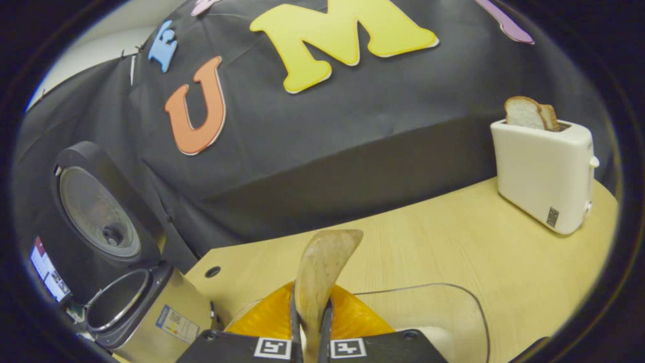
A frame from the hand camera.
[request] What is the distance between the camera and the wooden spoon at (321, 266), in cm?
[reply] 9.7cm
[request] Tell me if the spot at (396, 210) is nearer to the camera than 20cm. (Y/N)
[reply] N
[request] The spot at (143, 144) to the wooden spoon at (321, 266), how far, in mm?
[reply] 1040mm
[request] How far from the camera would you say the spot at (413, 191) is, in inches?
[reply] 17.6in
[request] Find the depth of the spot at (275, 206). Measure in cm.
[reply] 58.0cm
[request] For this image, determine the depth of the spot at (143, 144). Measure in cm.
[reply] 68.7cm
